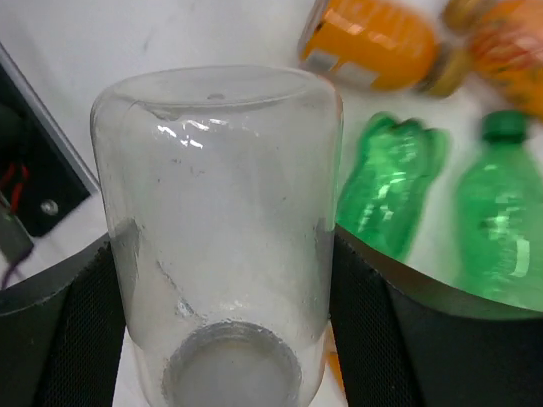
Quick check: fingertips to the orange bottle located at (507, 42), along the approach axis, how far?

14.6 centimetres.

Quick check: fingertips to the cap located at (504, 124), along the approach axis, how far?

11.9 centimetres.

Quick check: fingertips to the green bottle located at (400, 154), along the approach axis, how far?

9.6 centimetres.

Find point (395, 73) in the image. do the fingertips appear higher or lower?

Lower.

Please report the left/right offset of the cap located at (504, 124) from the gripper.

19.0 centimetres right.

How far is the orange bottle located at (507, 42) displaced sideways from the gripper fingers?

17.9 centimetres right.

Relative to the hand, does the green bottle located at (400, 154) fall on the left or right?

Right.

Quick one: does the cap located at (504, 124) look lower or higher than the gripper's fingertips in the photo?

Higher.

